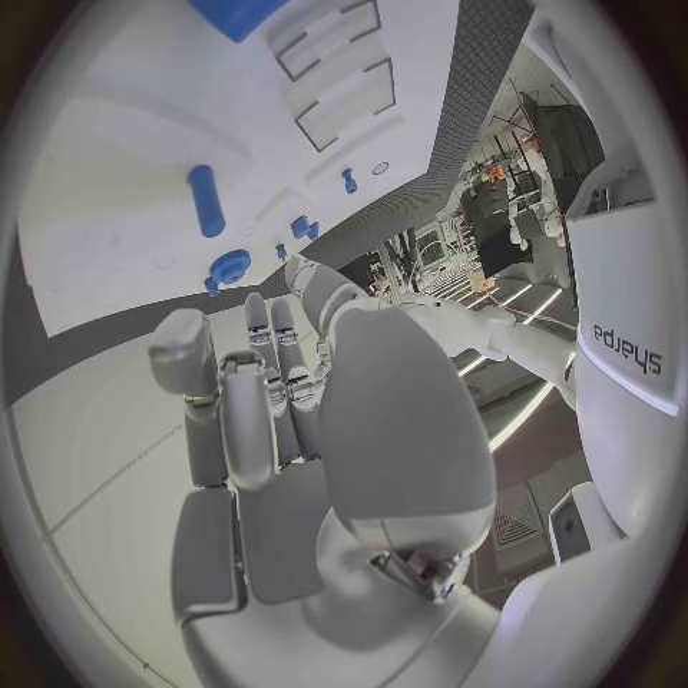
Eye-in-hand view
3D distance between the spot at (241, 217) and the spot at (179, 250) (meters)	0.072
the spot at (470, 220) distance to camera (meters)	1.414
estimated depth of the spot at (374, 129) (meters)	0.132
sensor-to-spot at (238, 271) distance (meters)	0.243
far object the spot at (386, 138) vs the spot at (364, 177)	spot at (364, 177)
